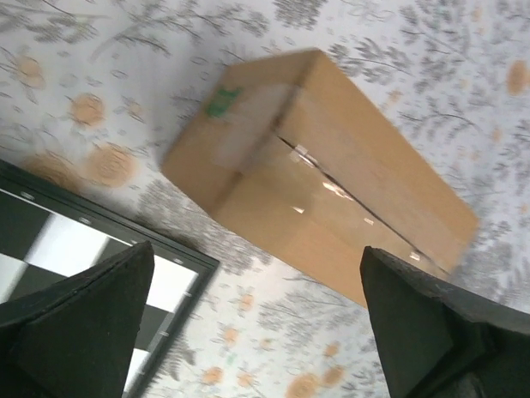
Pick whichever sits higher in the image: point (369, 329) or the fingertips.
The fingertips.

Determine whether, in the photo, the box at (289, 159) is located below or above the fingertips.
Above.

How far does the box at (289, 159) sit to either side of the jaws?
1.4 cm to the right.

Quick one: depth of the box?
Approximately 16.9 cm.

